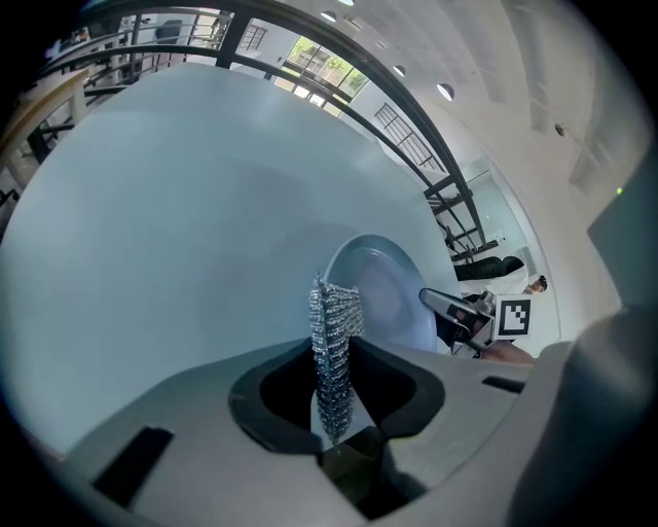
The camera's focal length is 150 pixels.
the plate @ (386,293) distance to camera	9.3 in
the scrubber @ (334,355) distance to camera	3.2 in
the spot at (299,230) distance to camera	7.4 in
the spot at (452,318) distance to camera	8.3 in
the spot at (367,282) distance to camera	8.5 in
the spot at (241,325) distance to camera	4.6 in
